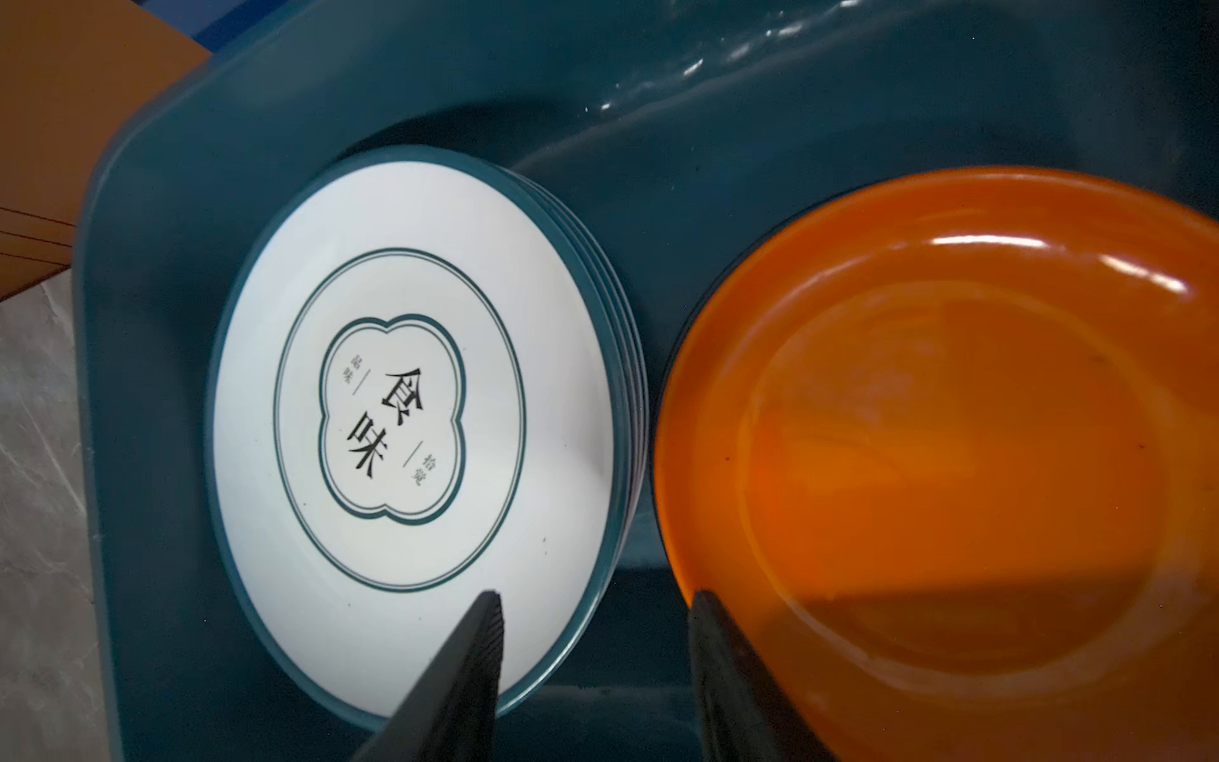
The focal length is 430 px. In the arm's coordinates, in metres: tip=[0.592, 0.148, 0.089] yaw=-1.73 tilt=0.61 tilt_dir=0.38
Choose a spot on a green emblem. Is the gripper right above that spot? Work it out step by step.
Green emblem: pixel (408, 423)
Where the gripper would land: (619, 572)
Offset right in the image ≈ -0.079 m
Offset up in the image ≈ 0.036 m
Image right, in the arm's axes = (cos(yaw), sin(yaw)) = (cos(-1.73), sin(-1.73)) = (-0.159, -0.987)
Image up, in the arm's axes = (-sin(yaw), cos(yaw)) = (0.987, -0.159)
Move = offset right * image right + offset up * image up = -0.079 * (-0.159, -0.987) + 0.036 * (0.987, -0.159) = (0.048, 0.072) m
New position = tip + move = (0.592, 0.148) + (0.048, 0.072) = (0.640, 0.220) m
Length of the move = sqrt(0.048^2 + 0.072^2) = 0.087 m
Lined up (within 0.02 m)? 0.087 >= 0.02, so no
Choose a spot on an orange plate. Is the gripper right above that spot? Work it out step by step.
Orange plate: pixel (956, 448)
Where the gripper would land: (619, 572)
Offset right in the image ≈ 0.089 m
Offset up in the image ≈ 0.032 m
Image right, in the arm's axes = (cos(yaw), sin(yaw)) = (cos(-1.73), sin(-1.73)) = (-0.159, -0.987)
Image up, in the arm's axes = (-sin(yaw), cos(yaw)) = (0.987, -0.159)
Move = offset right * image right + offset up * image up = 0.089 * (-0.159, -0.987) + 0.032 * (0.987, -0.159) = (0.017, -0.093) m
New position = tip + move = (0.592, 0.148) + (0.017, -0.093) = (0.609, 0.055) m
Length of the move = sqrt(0.017^2 + (-0.093)^2) = 0.095 m
Lined up (within 0.02 m)? 0.095 >= 0.02, so no
